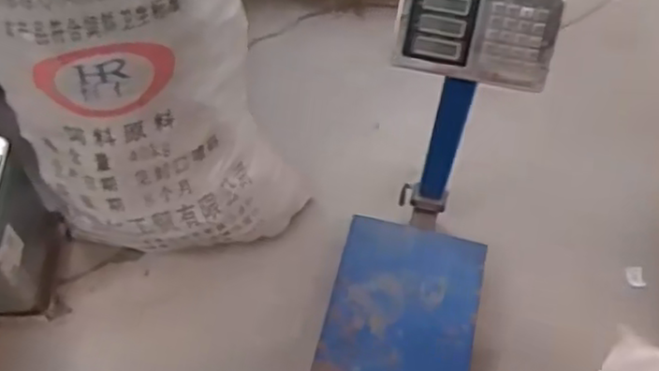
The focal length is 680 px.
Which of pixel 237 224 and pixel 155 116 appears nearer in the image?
pixel 155 116

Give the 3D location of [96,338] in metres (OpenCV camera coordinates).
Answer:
(-0.498, 0.327, 1.463)

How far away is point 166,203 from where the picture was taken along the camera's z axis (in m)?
1.282

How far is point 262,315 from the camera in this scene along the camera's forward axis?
4.752ft

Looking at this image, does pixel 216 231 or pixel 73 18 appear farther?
pixel 216 231

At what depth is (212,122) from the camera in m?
1.252

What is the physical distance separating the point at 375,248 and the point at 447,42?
54.4cm

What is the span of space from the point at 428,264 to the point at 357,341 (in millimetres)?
226

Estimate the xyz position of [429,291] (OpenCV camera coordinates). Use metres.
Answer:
(0.205, 0.218, 1.399)

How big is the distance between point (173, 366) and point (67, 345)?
231 millimetres

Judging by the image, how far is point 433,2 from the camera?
1.028 m

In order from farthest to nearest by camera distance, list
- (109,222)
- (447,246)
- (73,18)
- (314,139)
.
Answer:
(314,139), (447,246), (109,222), (73,18)

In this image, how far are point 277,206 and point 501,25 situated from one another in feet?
2.157

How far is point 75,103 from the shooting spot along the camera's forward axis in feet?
3.654

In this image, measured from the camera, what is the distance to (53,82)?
1083 millimetres

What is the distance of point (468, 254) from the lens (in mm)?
1434

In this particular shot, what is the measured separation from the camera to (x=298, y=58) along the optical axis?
5.692 feet

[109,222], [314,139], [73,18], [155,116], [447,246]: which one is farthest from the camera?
[314,139]

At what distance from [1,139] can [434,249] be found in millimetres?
884

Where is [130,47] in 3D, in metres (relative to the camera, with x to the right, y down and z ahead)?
(-0.311, -0.216, 1.061)

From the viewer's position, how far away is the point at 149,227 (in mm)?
1311

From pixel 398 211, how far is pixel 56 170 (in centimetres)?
82.0

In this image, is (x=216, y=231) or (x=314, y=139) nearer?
(x=216, y=231)
